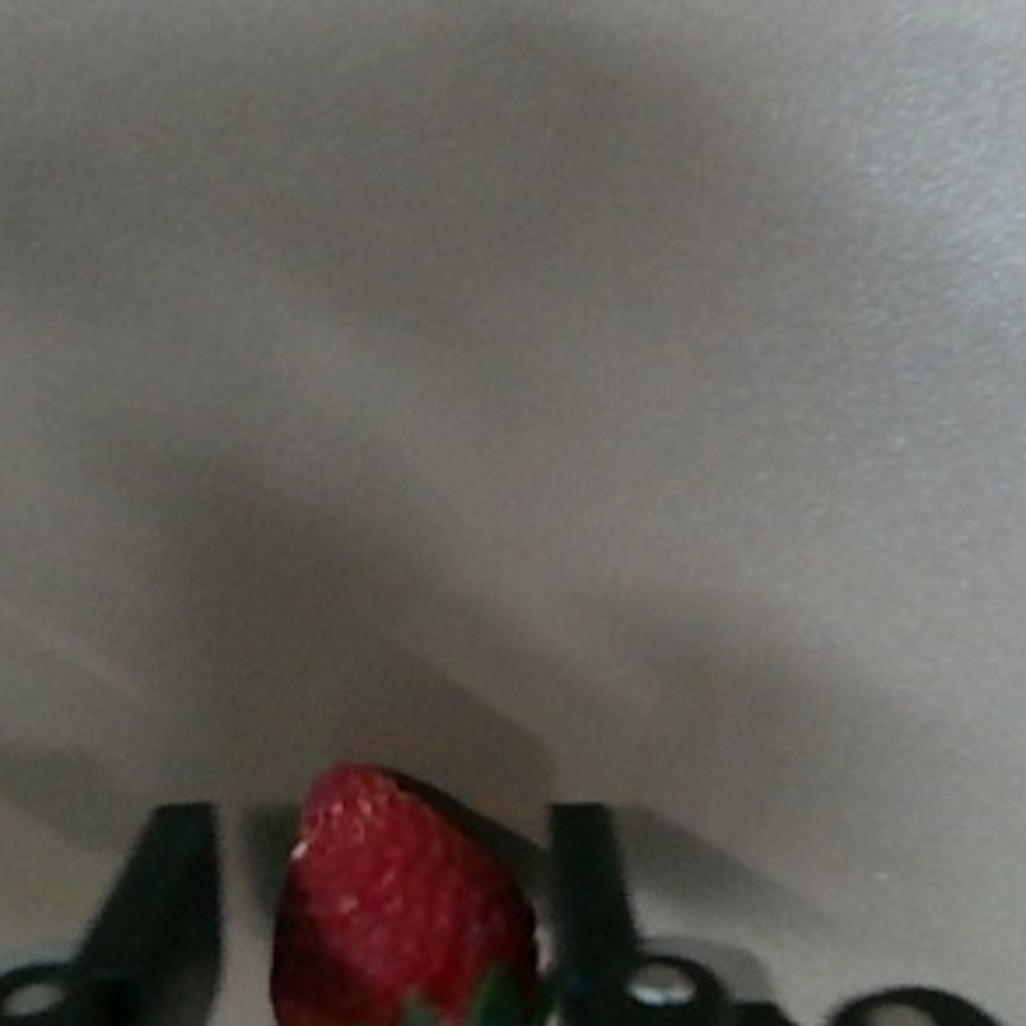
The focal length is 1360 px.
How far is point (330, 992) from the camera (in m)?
0.14
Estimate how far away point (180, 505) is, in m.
0.15
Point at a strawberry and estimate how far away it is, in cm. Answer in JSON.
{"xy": [397, 947], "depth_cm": 13.7}
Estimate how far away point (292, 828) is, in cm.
16.1
